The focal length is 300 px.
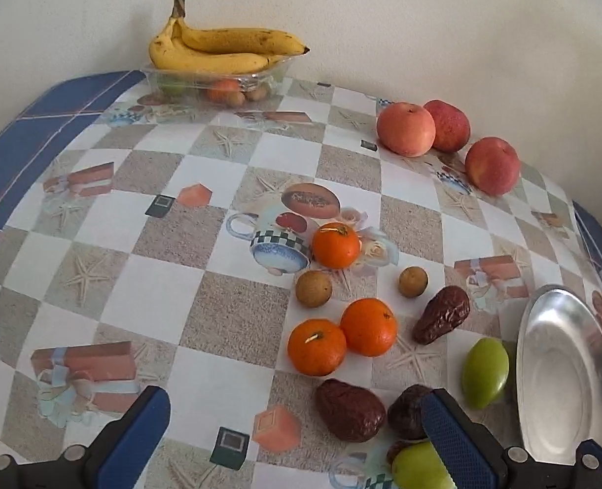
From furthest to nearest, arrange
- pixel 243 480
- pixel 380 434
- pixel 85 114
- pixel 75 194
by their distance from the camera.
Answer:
1. pixel 85 114
2. pixel 75 194
3. pixel 380 434
4. pixel 243 480

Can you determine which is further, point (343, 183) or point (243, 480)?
point (343, 183)

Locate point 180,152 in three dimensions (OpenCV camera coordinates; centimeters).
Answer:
(-12.3, -10.0, 29.0)

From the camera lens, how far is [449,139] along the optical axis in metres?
0.360

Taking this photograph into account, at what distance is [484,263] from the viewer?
267 millimetres

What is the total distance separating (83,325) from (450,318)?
0.271m

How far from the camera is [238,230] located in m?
0.243

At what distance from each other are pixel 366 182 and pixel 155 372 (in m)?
0.253

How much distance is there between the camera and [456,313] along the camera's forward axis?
19.9 cm

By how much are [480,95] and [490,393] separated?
0.449 metres

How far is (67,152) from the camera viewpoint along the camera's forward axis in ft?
0.922

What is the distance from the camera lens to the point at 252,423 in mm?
159

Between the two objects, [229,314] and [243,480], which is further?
[229,314]

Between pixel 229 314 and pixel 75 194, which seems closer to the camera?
pixel 229 314

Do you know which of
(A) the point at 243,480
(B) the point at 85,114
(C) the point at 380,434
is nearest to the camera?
(A) the point at 243,480

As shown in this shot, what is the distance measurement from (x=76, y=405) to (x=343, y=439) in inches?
7.03

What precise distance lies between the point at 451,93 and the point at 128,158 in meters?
0.467

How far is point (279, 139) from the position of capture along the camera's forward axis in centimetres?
32.2

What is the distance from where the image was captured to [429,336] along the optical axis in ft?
0.647

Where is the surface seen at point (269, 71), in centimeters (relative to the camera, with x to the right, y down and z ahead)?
(-3.7, -21.7, 33.2)

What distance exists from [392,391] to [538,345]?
0.184m

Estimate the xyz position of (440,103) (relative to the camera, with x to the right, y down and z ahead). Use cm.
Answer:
(18.8, -20.1, 35.4)

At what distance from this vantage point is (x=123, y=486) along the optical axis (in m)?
0.053
